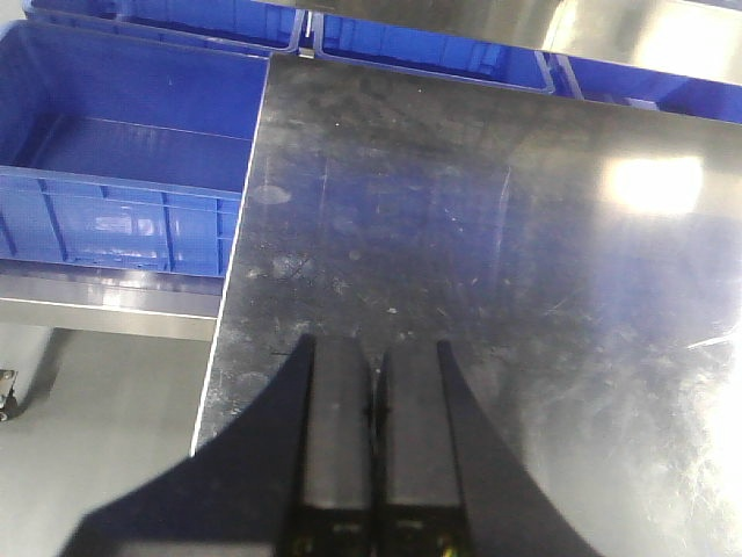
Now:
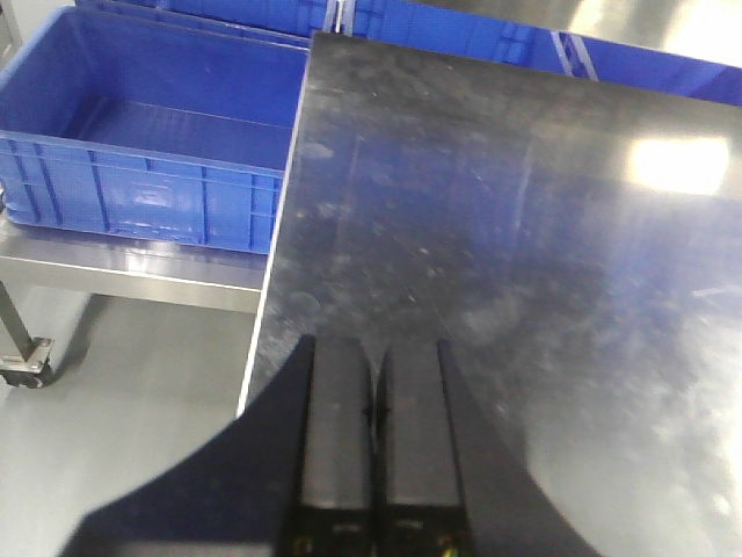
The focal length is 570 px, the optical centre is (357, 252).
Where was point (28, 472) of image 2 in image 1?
out of view
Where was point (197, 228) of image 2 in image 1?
[162, 253]
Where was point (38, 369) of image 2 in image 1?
[2, 403]
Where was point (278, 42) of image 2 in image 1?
[245, 52]
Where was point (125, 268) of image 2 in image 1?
[85, 301]
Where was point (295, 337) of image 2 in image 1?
hidden
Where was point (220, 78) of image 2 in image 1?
[184, 91]
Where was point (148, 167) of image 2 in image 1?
[105, 194]
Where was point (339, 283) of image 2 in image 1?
hidden
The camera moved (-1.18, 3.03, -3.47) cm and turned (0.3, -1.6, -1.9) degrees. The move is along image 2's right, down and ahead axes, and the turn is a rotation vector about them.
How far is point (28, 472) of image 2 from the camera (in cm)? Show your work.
Match in image 1: out of view, so can't triangulate
Estimated depth ~ 89.7 cm
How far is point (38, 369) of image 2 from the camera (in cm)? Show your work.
Match in image 1: (2, 403)
Lens distortion: small
Corrected for the turn = (2, 403) rotated by (-0.3, 1.6, 1.9) degrees = (19, 392)
Disparity in y = 392 - 369 = 23 px
Pixels from centre = 392 - 252 = 140 px
Depth = (focal length * move down - pixels from centre * move ahead) / disparity = (570 * 3.03 - 140 * (-3.47)) / 23 = (1727.1 - (-485.8)) / 23 = 2212.9 / 23 = 96.2 cm
